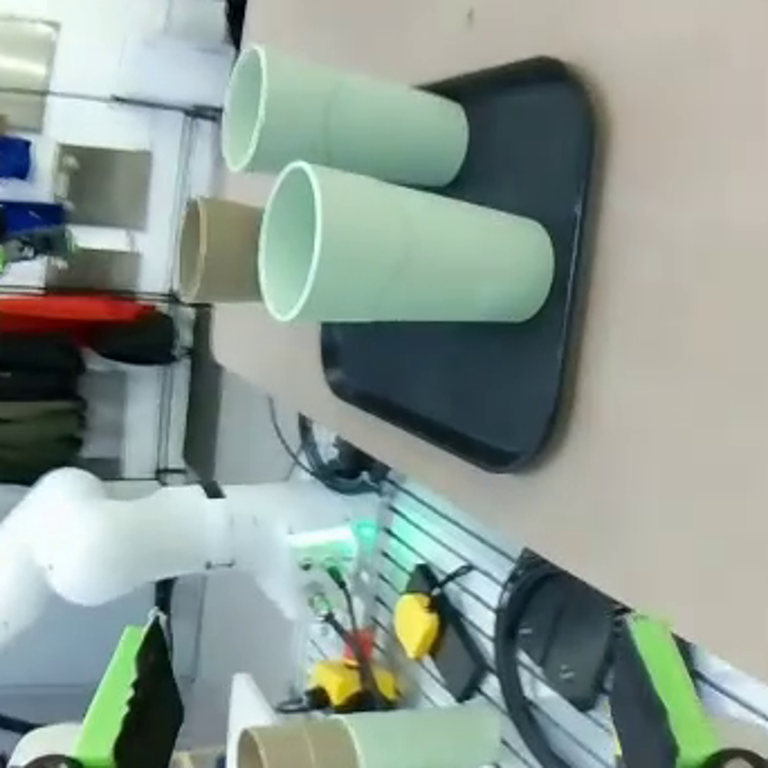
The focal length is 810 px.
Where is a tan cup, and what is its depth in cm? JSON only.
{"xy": [218, 243], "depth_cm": 59.6}
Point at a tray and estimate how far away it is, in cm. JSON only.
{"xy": [477, 389], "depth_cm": 55.1}
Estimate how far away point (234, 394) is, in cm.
404.5
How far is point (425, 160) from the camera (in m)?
0.55
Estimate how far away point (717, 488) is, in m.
0.37
